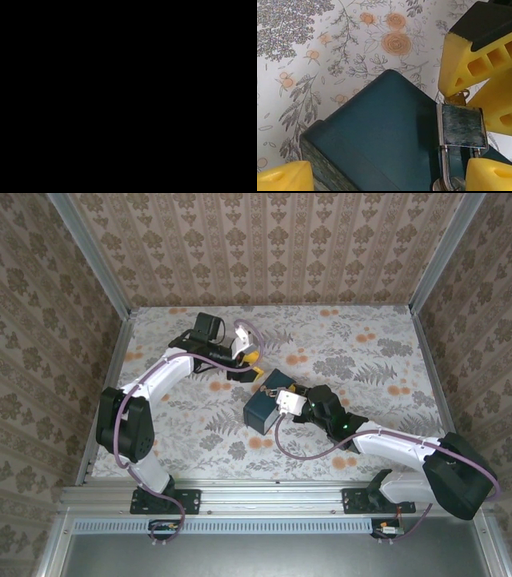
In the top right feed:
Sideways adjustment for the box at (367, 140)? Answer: The arm's lateral step to align the jaws with the box at (367, 140) is 1.2 centimetres to the left.
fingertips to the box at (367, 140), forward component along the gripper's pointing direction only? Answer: Along the tool axis, the box at (367, 140) sits beyond the tool tip by 6.8 centimetres.
